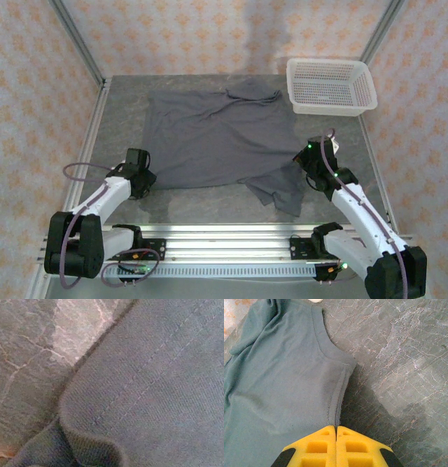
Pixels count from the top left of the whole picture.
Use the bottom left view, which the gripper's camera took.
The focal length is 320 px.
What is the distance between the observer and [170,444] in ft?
0.35

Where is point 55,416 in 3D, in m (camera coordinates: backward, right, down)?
(-0.093, -0.017, 0.010)

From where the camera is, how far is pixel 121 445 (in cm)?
9.4

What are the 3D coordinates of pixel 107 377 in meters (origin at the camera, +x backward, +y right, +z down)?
(-0.096, -0.001, -0.002)

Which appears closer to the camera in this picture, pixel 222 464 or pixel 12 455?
pixel 12 455

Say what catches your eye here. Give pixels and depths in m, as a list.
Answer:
- t-shirt (222,345): 0.108 m

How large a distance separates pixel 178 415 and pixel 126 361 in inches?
1.01

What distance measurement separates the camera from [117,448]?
0.09m

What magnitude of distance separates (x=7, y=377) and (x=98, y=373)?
0.03 metres

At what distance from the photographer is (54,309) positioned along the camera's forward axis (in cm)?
8.9

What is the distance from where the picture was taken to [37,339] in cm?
8.8

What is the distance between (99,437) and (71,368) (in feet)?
0.07

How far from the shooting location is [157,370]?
101mm

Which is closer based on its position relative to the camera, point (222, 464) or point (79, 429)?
point (79, 429)

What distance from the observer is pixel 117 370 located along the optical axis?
97 millimetres

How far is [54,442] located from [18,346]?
3.0cm

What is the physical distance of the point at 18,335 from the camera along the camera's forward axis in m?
0.09
